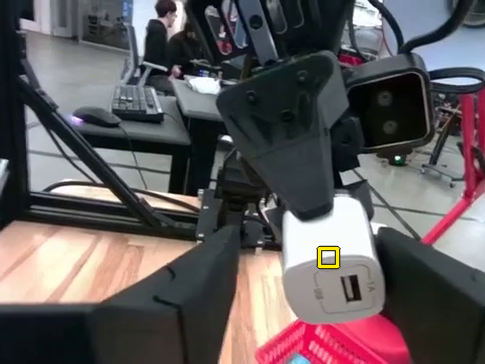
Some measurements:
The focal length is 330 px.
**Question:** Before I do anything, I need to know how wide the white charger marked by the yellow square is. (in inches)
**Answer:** around 1.1 in

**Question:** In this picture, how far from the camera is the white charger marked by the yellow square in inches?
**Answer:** around 3.7 in

